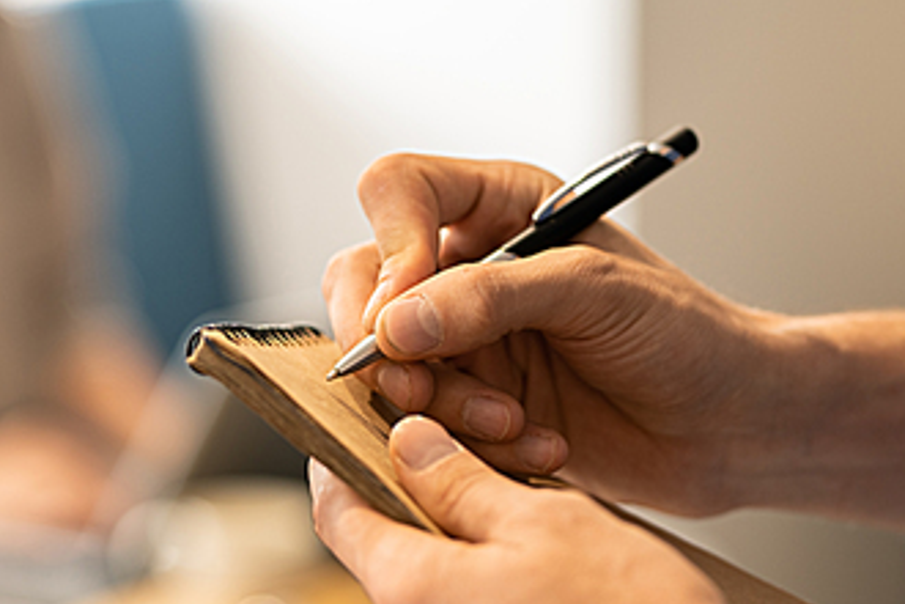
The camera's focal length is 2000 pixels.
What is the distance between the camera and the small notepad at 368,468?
approx. 45.5 centimetres
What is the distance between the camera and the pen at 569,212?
approx. 54.0 centimetres
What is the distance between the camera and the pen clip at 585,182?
approx. 54.3 centimetres
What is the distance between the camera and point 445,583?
approx. 42.1 centimetres
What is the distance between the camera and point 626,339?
approx. 53.5 centimetres
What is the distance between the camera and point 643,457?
approx. 57.1 centimetres
